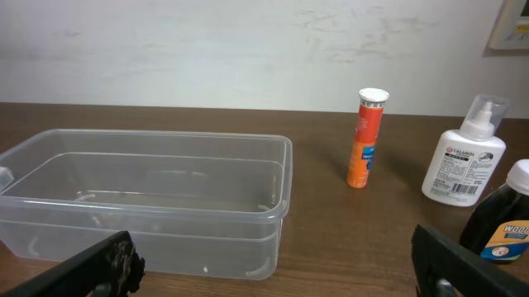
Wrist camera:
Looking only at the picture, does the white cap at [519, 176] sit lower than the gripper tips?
No.
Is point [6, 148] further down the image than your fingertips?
No.
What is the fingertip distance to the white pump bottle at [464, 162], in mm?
Roughly 318 millimeters.
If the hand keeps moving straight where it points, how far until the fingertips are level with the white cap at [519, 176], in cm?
12.7 centimeters more.
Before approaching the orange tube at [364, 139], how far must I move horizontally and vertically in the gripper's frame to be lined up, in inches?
Aligning the claw with the orange tube at [364, 139] in the tool frame takes 5.1 inches to the right and 2.4 inches down.
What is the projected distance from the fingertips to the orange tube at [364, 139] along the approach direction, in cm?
It's 24.4 centimeters.
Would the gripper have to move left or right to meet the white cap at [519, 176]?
That's right.
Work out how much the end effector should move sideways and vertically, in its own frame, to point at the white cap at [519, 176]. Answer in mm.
In the gripper's own frame, pointing the fingers straight at the white cap at [519, 176] calls for a shift of 219 millimeters to the right and 46 millimeters down.
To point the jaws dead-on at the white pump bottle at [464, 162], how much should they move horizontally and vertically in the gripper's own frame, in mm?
You'd move 234 millimeters to the right and 73 millimeters down.
